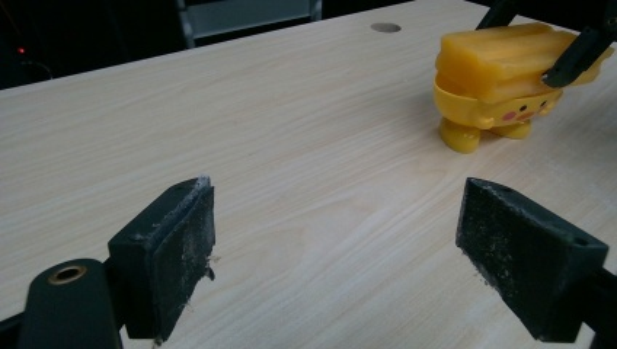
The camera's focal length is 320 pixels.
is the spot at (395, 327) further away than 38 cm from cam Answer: Nope.
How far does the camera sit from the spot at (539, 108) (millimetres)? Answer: 264 mm.
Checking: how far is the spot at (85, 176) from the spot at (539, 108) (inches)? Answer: 15.3 in.
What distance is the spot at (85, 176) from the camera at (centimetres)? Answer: 26.7 cm.
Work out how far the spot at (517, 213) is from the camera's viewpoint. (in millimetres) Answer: 77 mm.
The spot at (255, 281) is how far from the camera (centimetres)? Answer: 20.1 cm.
